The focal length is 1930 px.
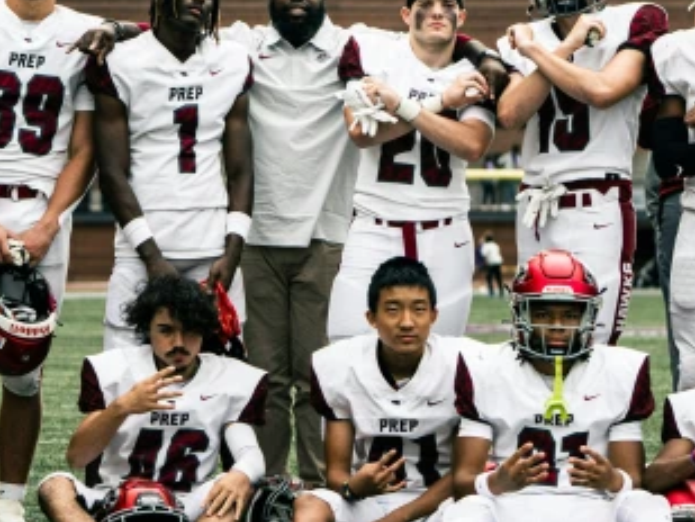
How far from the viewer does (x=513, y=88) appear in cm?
798

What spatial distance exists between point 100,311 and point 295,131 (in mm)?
19902

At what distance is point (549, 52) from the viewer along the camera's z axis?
7.92m

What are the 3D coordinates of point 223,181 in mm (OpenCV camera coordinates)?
(-544, -352, 8503)

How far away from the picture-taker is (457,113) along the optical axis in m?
8.26

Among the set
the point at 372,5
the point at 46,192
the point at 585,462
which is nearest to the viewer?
the point at 585,462

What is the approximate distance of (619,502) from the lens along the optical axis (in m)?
7.07

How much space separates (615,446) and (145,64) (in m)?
2.65

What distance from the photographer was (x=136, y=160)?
8.32 metres

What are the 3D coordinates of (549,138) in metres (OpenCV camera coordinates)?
(0.86, -0.52, 8.18)

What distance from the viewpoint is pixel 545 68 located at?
25.7 feet

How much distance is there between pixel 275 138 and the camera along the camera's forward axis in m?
8.53

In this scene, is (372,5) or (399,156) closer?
(399,156)

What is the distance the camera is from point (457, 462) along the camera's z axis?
23.7ft

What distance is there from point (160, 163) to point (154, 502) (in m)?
1.63

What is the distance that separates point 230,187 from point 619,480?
2.30 m

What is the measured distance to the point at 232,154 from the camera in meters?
8.36

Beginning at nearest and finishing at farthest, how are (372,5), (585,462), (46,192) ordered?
(585,462) < (46,192) < (372,5)

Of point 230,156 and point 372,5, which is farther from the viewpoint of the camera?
point 372,5

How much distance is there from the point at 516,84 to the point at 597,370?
1.35 metres

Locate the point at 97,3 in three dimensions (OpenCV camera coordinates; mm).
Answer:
(-6472, -6674, 49948)

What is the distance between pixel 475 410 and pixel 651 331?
16.2 metres

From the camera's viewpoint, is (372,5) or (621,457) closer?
(621,457)
